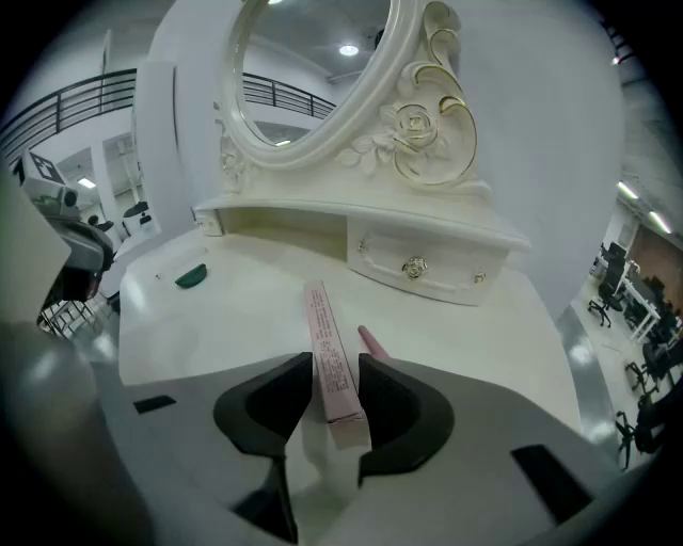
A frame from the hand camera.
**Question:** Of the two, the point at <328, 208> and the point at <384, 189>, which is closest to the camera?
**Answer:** The point at <328, 208> is the nearer one.

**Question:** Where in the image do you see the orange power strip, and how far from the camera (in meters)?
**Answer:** The camera can't see the orange power strip from here.

